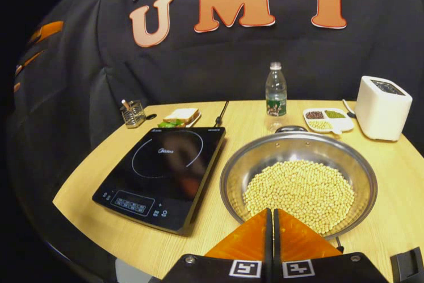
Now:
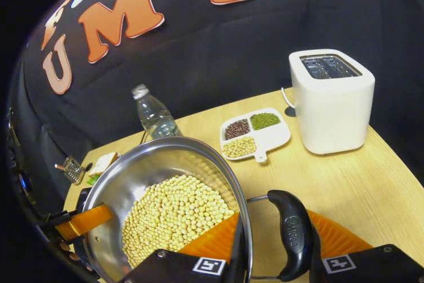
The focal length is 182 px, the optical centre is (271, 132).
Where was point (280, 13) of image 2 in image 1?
[355, 45]
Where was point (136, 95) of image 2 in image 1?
[267, 68]
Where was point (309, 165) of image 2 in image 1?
[365, 144]
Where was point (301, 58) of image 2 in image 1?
[370, 80]
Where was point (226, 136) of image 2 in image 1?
[308, 117]
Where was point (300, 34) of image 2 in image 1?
[363, 66]
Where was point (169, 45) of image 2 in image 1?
[270, 44]
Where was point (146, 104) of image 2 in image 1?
[276, 75]
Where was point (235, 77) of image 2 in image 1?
[311, 83]
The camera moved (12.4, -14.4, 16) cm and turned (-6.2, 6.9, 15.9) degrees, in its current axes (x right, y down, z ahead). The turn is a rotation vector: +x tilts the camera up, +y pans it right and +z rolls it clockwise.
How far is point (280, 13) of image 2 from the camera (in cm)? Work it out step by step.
Same point in image 1: (355, 45)
Lens distortion: too large to triangulate
Depth by eye ≈ 47.2 cm
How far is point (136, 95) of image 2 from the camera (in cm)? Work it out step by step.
Same point in image 1: (267, 68)
Lens distortion: too large to triangulate
Depth by eye ≈ 25.6 cm
